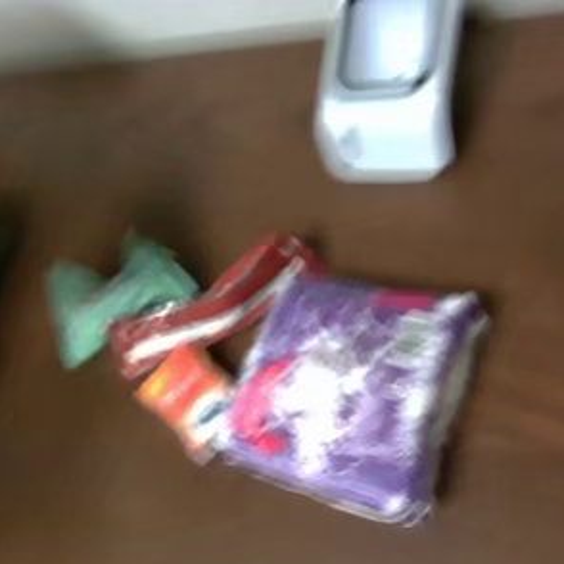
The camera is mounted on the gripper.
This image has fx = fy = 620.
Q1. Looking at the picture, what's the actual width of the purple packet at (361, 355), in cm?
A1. 12.4 centimeters.

